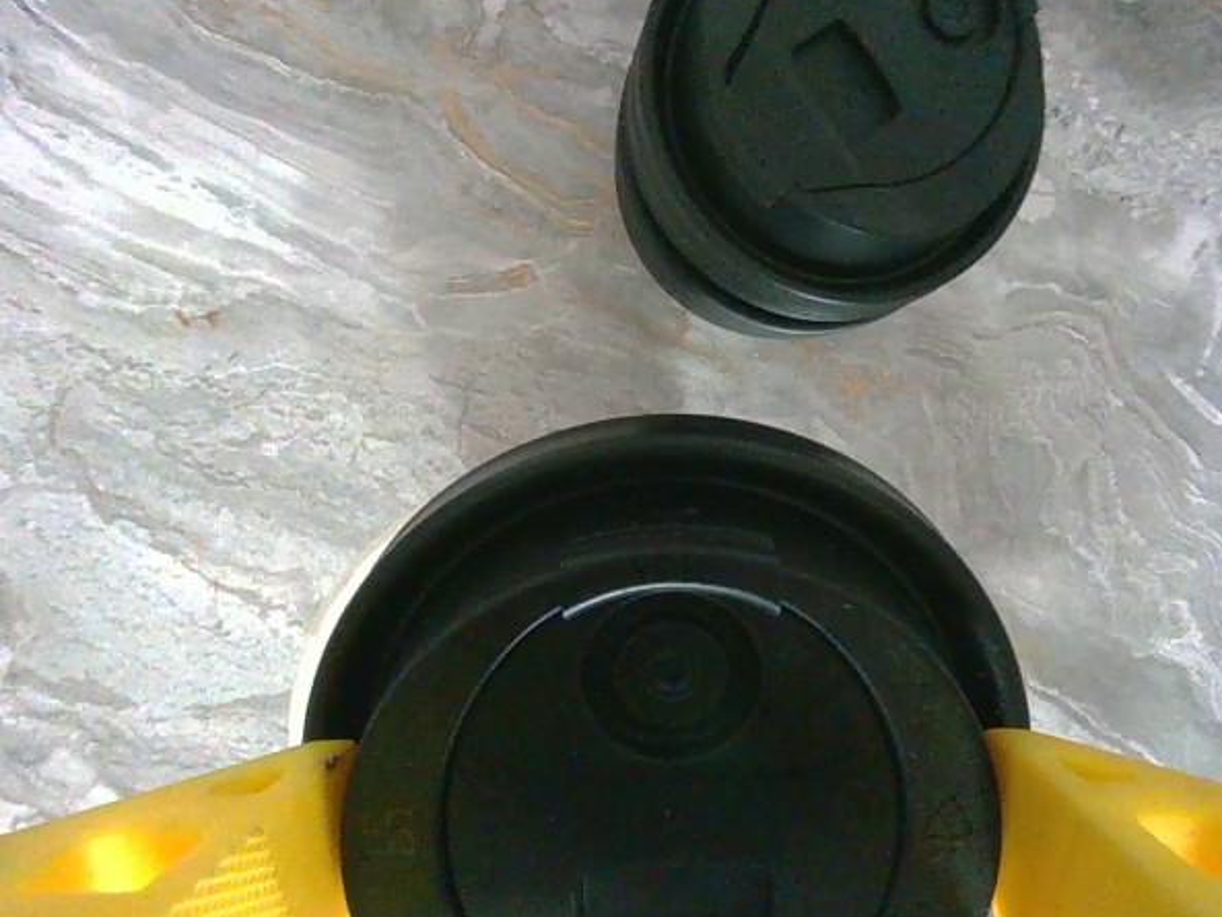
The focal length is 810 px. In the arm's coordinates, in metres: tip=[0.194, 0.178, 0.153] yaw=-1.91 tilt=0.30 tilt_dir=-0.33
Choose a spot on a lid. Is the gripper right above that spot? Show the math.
Lid: pixel (660, 678)
Where the gripper would land: (671, 777)
Error right in the image ≈ -0.001 m
Error up in the image ≈ 0.017 m
Image right, in the arm's axes = (cos(yaw), sin(yaw)) = (cos(-1.91), sin(-1.91)) = (-0.333, -0.943)
Image up, in the arm's axes = (-sin(yaw), cos(yaw)) = (0.943, -0.333)
Move = error right · image right + error up · image up = -0.001 · (-0.333, -0.943) + 0.017 · (0.943, -0.333) = (0.016, -0.005) m
Target = tip + move = (0.194, 0.178) + (0.016, -0.005) = (0.210, 0.173) m
Distance to move = √(0.016² + (-0.005)²) = 0.017 m
Lined up (within 0.02 m)? 0.017 < 0.02, so yes
